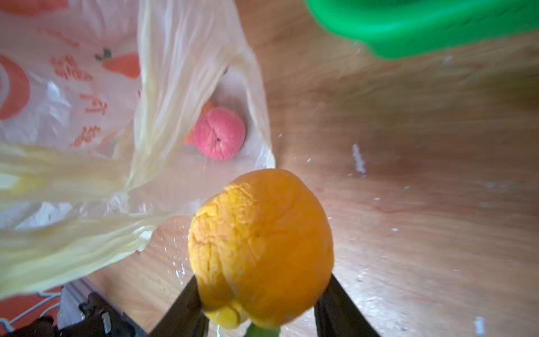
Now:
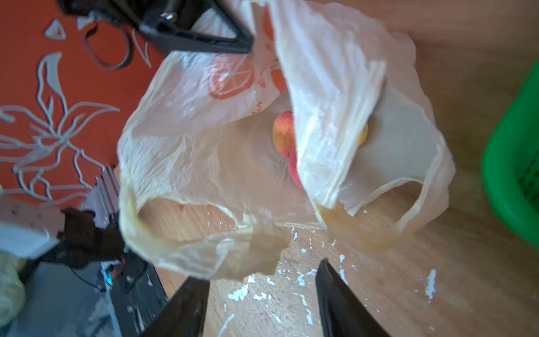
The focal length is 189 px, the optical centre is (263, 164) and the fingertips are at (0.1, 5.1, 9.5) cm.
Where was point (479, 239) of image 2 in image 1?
[376, 88]
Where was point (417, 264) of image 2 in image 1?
[340, 149]
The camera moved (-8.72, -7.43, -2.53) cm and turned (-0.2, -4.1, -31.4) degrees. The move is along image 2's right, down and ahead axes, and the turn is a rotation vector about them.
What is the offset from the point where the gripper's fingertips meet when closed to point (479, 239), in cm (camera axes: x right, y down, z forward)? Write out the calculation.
Match in image 1: (376, 88)
Lens distortion: small, but non-square pixels can throw off triangulation
Depth by eye: about 20.2 cm
Right of the camera: about 23.2 cm
Down from the camera: about 7.5 cm
From the fingertips = (right, down, depth) - fingertips = (23.2, 7.5, 20.2) - (0.1, 5.1, 9.5) = (23.1, 2.4, 10.7) cm
Between the fingers? no
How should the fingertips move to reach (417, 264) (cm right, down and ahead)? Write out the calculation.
Match in image 1: (340, 149)
Lens distortion: small, but non-square pixels can throw off triangulation
Depth by eye: about 21.6 cm
Right of the camera: about 17.7 cm
Down from the camera: about 10.7 cm
From the fingertips = (right, down, depth) - fingertips = (17.7, 10.7, 21.6) - (0.1, 5.1, 9.5) = (17.6, 5.6, 12.1) cm
Between the fingers? no
